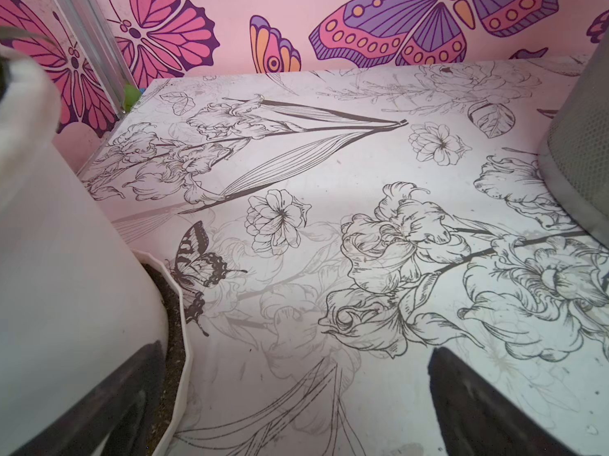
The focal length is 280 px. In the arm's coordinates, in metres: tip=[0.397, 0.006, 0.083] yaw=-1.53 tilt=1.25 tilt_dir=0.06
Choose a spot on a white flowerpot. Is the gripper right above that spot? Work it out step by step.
White flowerpot: pixel (40, 301)
Where the gripper would land: (305, 408)
Gap right in the picture ≈ -0.074 m
Gap up in the picture ≈ 0.008 m
Picture right, in the arm's axes = (cos(yaw), sin(yaw)) = (cos(-1.53), sin(-1.53)) = (0.041, -0.999)
Picture up, in the arm's axes = (-sin(yaw), cos(yaw)) = (0.999, 0.041)
Move = gap right × picture right + gap up × picture up = -0.074 × (0.041, -0.999) + 0.008 × (0.999, 0.041) = (0.005, 0.074) m
New position = tip + move = (0.397, 0.006) + (0.005, 0.074) = (0.402, 0.080) m
Length of the move = √(0.005² + 0.074²) = 0.074 m
Lined up (within 0.02 m)? 0.074 ≥ 0.02, so no
